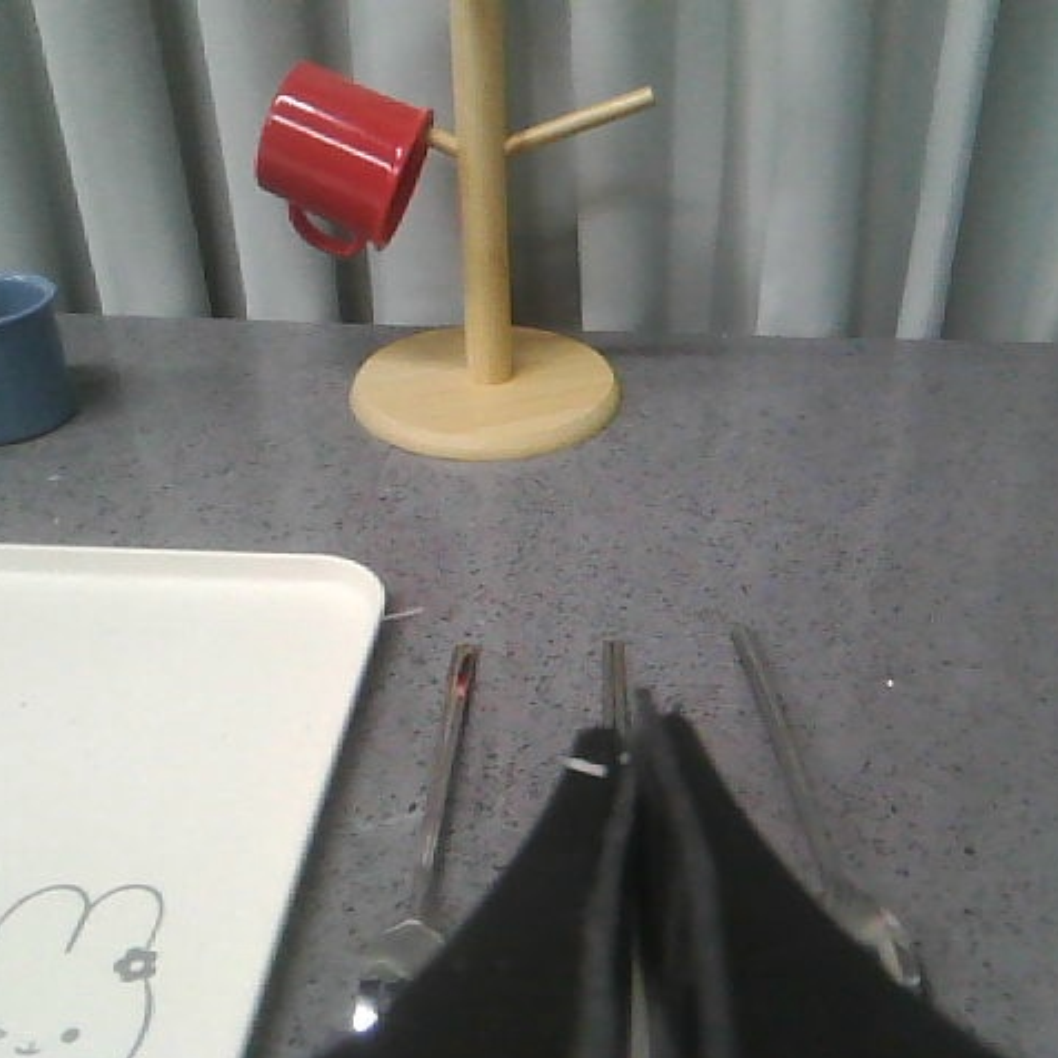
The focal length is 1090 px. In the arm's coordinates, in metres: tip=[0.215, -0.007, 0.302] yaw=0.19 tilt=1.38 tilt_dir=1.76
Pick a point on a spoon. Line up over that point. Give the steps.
Spoon: at (803, 787)
Spot straight below the gripper: below the picture
Error right in the picture ≈ 0.053 m
Error up in the picture ≈ 0.186 m
Picture right, in the arm's axes = (cos(yaw), sin(yaw)) = (cos(0.19), sin(0.19)) = (0.982, 0.189)
Picture up, in the arm's axes = (-sin(yaw), cos(yaw)) = (-0.189, 0.982)
Move = error right × picture right + error up × picture up = 0.053 × (0.982, 0.189) + 0.186 × (-0.189, 0.982) = (0.017, 0.193) m
Goal = tip + move = (0.215, -0.007) + (0.017, 0.193) = (0.232, 0.186) m
Length of the move = √(0.017² + 0.193²) = 0.194 m
Lined up to begin with (within 0.02 m)? 0.194 ≥ 0.02, so no
